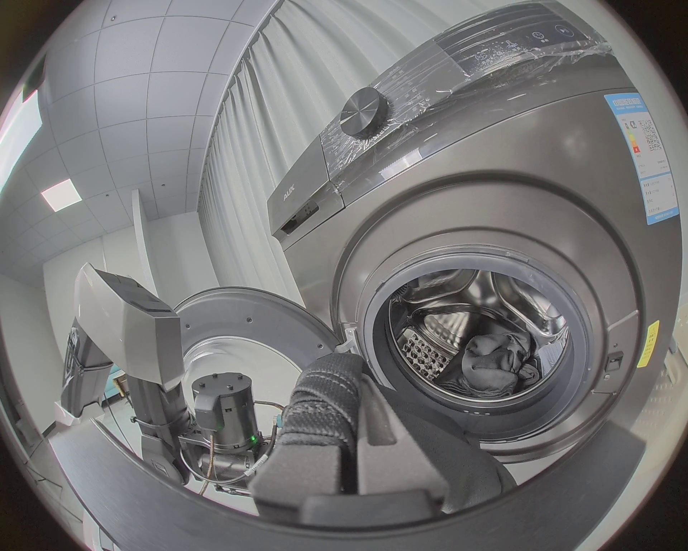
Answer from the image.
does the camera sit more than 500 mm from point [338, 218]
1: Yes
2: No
2
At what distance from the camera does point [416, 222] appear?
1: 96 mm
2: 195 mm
2
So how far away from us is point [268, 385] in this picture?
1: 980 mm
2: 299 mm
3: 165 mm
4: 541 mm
2
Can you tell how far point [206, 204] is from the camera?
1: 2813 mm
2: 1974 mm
1
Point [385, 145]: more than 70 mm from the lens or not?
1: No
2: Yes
2
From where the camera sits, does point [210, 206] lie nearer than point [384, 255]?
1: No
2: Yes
1
